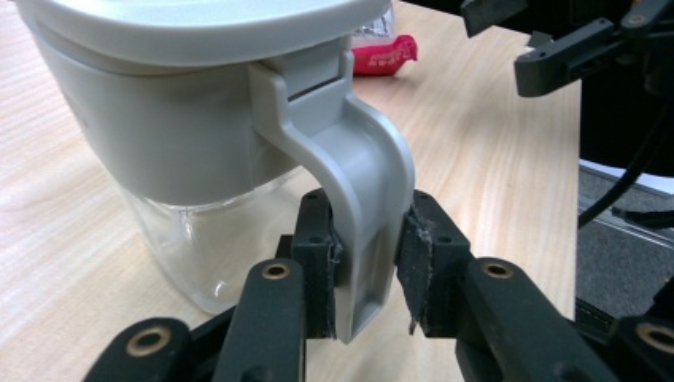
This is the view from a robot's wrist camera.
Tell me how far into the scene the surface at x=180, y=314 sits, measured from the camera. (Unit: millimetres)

About 139 millimetres

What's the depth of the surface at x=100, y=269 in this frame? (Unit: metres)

About 0.149 metres

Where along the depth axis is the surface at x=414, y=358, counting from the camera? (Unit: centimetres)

About 13.6 centimetres

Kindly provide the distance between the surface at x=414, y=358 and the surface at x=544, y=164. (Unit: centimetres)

About 16.8 centimetres

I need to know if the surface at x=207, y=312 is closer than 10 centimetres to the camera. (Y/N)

N

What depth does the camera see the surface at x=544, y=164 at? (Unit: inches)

About 9.1 inches

